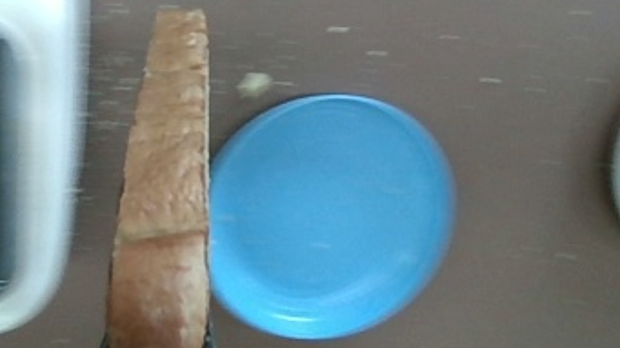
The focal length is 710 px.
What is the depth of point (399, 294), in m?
0.563
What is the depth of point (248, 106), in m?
0.532
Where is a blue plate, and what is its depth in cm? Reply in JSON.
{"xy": [331, 188], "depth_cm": 55.0}
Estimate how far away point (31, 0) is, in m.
0.332
